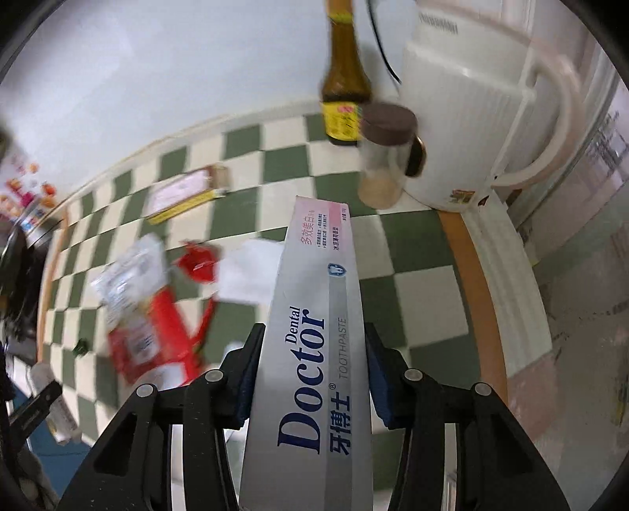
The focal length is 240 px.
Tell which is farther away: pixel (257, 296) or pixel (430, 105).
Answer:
pixel (257, 296)
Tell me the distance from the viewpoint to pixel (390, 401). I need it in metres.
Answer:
0.067 m
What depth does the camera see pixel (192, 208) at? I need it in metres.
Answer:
0.314 m
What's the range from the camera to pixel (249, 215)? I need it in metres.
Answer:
0.293 m
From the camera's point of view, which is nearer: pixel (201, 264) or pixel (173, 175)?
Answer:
pixel (201, 264)
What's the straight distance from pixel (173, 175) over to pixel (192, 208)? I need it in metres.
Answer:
0.113 m
